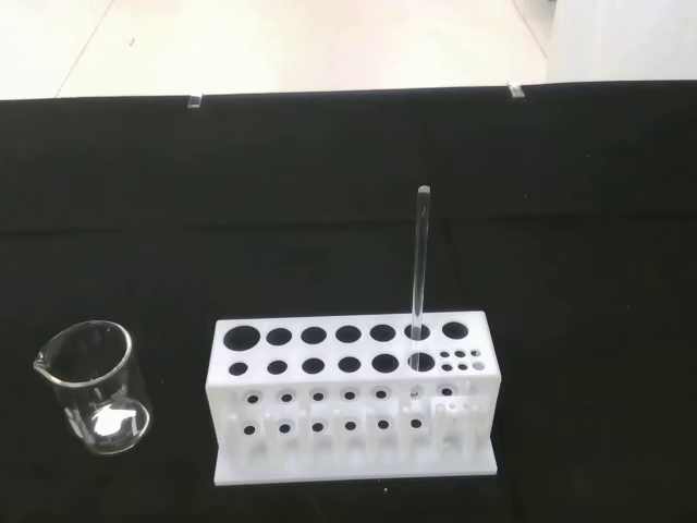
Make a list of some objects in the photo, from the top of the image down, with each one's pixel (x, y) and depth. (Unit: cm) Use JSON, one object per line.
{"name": "glass stirring rod", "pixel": [424, 192], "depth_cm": 42.6}
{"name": "glass beaker", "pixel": [93, 371], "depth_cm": 56.4}
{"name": "white test tube rack", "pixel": [321, 398], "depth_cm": 55.0}

